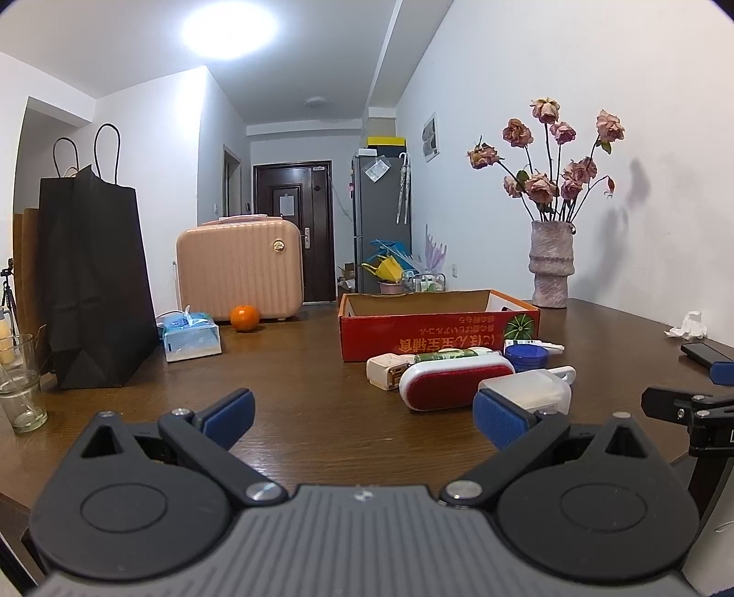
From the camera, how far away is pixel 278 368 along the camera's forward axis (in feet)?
1.639

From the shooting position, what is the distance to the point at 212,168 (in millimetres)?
3006

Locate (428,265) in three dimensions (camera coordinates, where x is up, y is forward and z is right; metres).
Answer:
(0.353, 2.833, 0.529)

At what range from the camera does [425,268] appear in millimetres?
2892

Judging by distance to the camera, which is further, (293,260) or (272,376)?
(293,260)

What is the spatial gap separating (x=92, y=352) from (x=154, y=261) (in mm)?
2781

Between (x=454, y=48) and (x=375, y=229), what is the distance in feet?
6.329

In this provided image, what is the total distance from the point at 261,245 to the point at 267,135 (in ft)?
14.952

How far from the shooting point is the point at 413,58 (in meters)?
2.410

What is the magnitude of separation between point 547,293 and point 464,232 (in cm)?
124.7

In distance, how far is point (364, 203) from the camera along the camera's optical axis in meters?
3.279

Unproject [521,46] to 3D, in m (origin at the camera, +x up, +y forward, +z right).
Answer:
(1.112, 1.028, 0.666)

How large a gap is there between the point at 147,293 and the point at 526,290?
137.6 cm

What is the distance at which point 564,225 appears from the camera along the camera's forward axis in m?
0.788

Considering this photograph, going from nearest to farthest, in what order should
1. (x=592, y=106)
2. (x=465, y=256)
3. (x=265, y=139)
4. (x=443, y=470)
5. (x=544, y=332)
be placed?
(x=443, y=470)
(x=544, y=332)
(x=592, y=106)
(x=465, y=256)
(x=265, y=139)

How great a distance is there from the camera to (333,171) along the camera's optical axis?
480.8cm

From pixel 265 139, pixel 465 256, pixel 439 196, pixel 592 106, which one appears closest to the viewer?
pixel 592 106

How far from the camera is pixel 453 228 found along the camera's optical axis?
2.217 m

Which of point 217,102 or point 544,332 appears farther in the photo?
point 217,102

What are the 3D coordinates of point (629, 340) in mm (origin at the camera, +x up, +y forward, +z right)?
(-64, 532, 525)

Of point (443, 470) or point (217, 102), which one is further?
point (217, 102)

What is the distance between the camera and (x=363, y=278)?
3461 mm

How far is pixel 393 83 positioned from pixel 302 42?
107.8 centimetres
